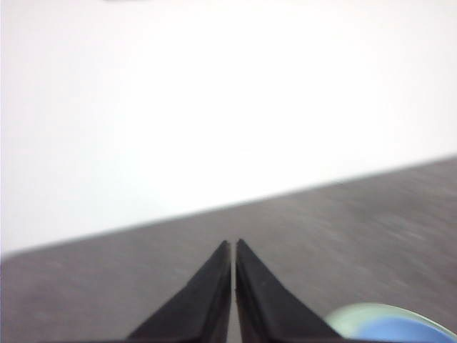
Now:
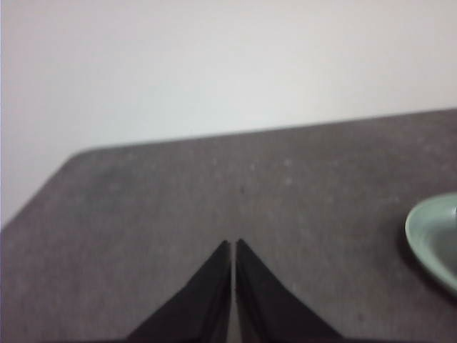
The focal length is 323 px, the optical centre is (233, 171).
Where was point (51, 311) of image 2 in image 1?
out of view
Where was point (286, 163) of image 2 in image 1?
hidden
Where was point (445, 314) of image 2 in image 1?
out of view
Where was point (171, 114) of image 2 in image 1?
[95, 212]
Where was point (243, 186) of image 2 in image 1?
hidden
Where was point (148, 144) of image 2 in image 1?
[71, 245]
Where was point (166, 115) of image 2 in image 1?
[89, 214]
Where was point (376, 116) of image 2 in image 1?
[289, 193]
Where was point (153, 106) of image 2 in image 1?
[76, 207]
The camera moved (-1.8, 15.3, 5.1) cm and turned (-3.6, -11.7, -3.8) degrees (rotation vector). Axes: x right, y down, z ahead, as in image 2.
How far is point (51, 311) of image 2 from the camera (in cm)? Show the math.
In image 1: out of view, so can't triangulate
Estimated depth ≈ 31.1 cm
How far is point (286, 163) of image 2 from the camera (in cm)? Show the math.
In image 1: hidden, so can't triangulate
Estimated depth ≈ 57.3 cm
